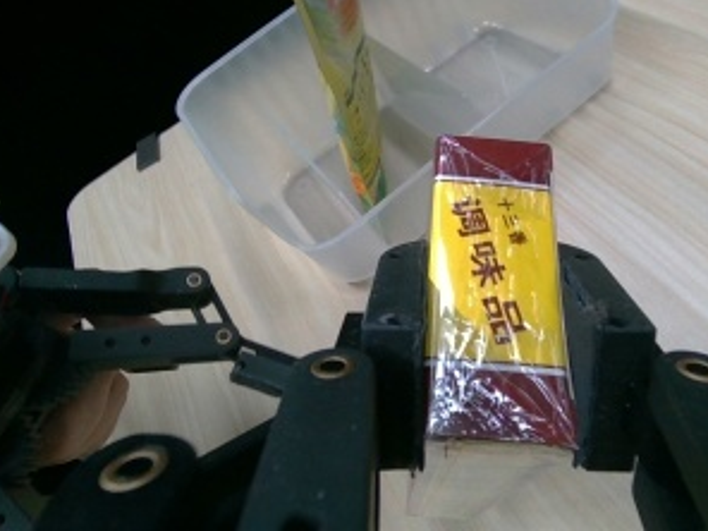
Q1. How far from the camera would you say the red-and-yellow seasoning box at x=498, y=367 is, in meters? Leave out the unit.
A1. 0.076

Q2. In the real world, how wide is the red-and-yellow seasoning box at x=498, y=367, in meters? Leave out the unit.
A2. 0.021

